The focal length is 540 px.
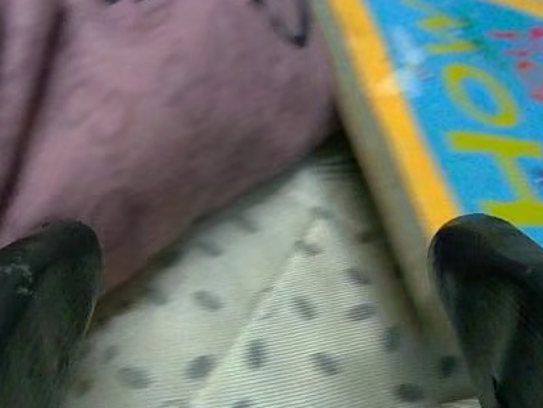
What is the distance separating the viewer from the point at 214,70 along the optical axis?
124 millimetres

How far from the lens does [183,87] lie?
0.116 meters

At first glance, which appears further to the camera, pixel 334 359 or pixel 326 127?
pixel 326 127

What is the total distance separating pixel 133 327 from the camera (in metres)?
0.136

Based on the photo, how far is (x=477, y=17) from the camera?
21.7cm

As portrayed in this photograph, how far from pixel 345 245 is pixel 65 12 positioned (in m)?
0.097

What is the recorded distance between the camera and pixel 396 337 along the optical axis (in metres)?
0.147

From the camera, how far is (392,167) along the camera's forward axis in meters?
0.146

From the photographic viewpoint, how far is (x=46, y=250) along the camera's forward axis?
0.080 m

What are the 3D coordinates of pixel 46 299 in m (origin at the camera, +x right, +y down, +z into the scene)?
(-0.032, 0.013, 0.073)

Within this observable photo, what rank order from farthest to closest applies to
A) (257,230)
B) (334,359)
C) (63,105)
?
(257,230) > (334,359) > (63,105)

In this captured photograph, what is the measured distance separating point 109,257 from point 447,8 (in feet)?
0.535

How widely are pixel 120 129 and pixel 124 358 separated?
60mm

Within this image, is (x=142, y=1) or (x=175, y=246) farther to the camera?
(x=175, y=246)

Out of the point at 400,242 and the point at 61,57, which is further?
the point at 400,242

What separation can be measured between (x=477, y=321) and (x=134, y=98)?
7.5 centimetres

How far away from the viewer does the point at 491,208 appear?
14.9 centimetres

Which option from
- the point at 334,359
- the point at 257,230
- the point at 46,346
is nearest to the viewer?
the point at 46,346

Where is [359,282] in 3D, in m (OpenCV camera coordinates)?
(0.025, 0.022, 0.154)

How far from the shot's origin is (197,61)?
0.394ft

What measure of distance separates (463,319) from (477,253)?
0.013 meters

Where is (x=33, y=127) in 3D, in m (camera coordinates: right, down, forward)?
(-0.045, -0.014, 0.098)

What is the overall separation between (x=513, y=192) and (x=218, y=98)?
0.090 m
